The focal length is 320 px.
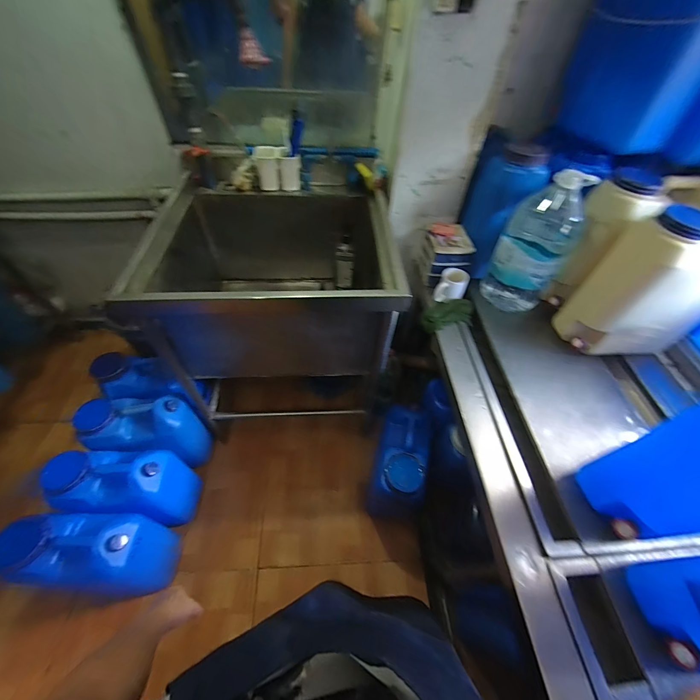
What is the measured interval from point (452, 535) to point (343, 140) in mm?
1501

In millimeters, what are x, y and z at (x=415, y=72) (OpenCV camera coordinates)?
(172, -731, 837)

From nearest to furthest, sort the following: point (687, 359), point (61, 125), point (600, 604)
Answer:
point (600, 604), point (687, 359), point (61, 125)

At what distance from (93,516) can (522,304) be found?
4.960ft

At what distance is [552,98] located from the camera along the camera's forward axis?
40.17 inches

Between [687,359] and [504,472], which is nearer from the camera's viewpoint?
[504,472]

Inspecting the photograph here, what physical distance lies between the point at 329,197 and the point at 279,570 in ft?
4.70

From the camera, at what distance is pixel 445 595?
121.3 centimetres

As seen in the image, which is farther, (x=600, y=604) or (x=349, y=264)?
(x=349, y=264)

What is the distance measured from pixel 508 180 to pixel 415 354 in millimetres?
872

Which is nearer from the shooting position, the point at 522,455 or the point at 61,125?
the point at 522,455

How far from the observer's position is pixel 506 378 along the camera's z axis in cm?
95.7

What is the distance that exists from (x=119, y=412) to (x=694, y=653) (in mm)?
1512

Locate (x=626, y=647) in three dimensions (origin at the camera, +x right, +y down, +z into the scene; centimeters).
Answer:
(52.7, 56.6, 60.4)

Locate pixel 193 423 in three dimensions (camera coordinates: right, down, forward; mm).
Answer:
(-590, 277, 1194)

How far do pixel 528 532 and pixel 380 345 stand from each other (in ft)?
1.92

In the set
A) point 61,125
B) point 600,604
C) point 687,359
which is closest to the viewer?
point 600,604

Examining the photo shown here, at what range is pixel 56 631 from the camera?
3.627 ft

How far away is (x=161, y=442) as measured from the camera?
3.585 feet

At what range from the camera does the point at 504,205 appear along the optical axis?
998 mm

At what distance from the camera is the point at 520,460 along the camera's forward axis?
795mm

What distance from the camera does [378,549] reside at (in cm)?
127.5

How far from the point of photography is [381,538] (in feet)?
4.23
